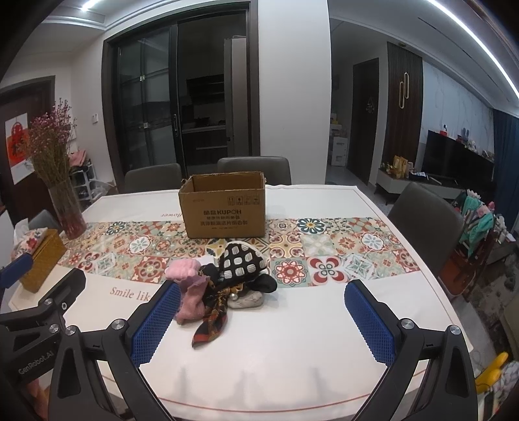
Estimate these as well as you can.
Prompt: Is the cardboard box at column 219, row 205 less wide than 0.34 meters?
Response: Yes

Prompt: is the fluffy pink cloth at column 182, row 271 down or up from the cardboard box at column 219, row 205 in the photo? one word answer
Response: down

